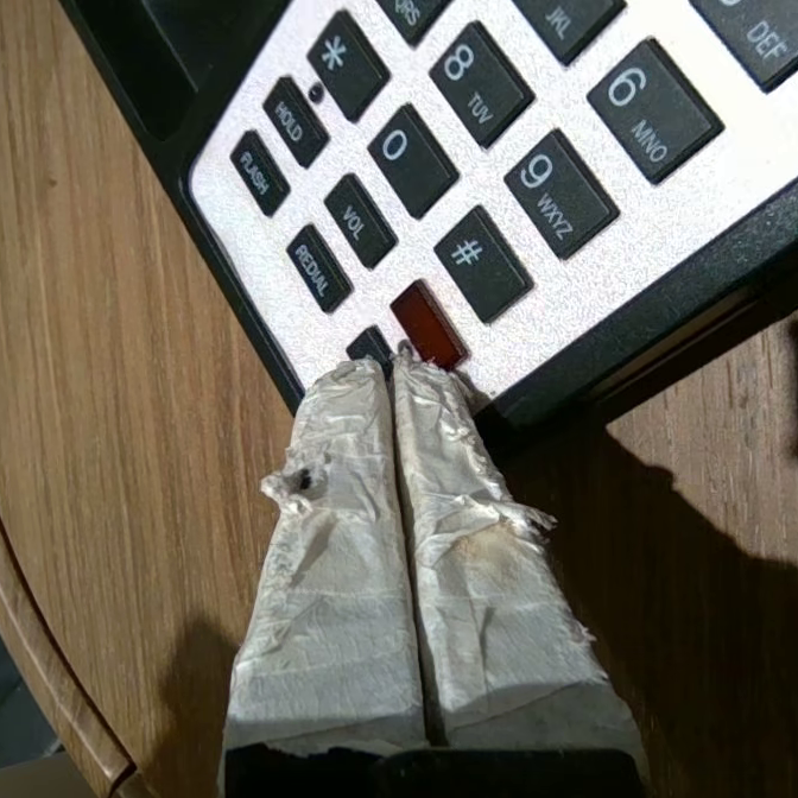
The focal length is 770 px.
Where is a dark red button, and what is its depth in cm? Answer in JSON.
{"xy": [430, 334], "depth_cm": 12.1}
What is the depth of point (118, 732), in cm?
24.7
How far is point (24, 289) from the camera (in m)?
0.26
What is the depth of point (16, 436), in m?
0.27
